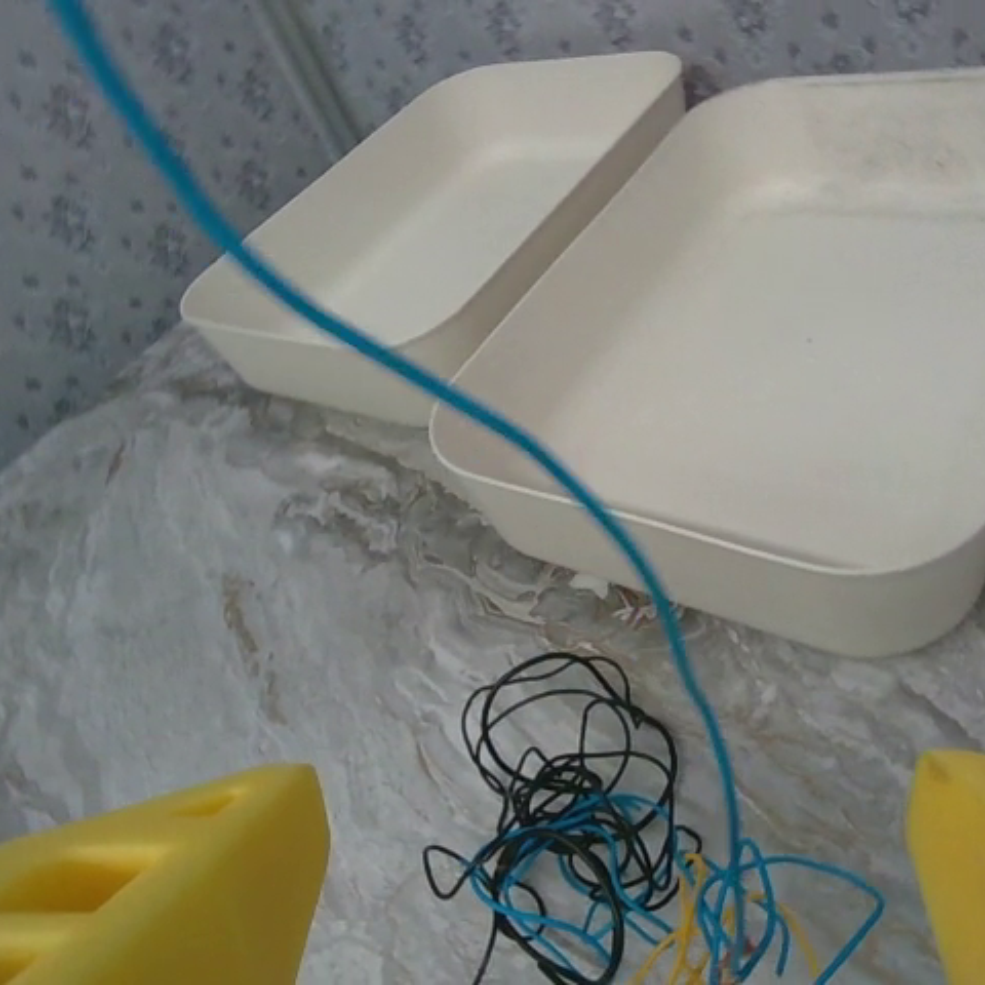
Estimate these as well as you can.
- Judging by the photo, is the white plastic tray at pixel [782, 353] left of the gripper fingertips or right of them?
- Right
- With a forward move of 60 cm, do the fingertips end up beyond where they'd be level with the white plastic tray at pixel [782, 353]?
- Yes
